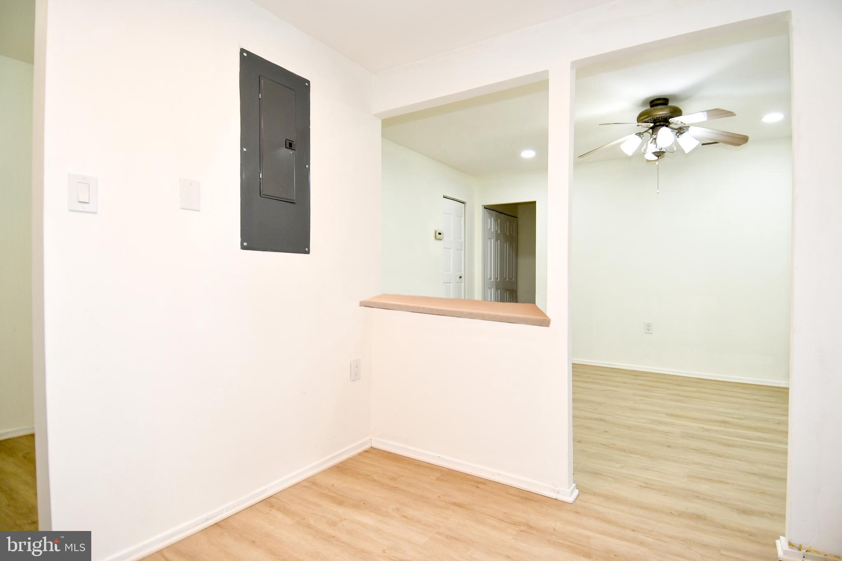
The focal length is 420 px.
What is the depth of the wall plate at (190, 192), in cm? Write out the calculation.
Endpoints: (189, 179), (189, 210)
Physical size ≈ 12.5 cm
Size in pixels = 210 - 179 = 31 px
Depth = focal length · physical size / size in pixels = 420 · 12.5 / 31 = 169.4 cm
